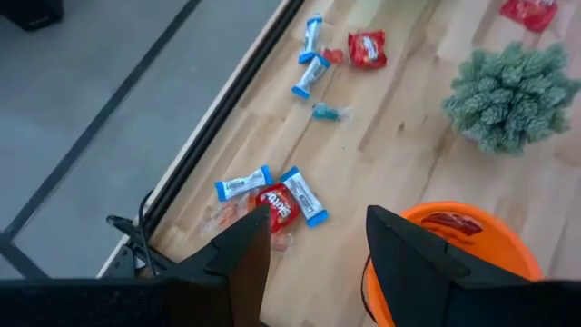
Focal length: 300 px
Seen from my wrist camera, is the orange bucket located at (465, 225) above or below my line, and how far? Give it in cm. Number only. Count up as positive.

-12

Should you shift left or right to be lined up with the orange bucket located at (465, 225)?

right

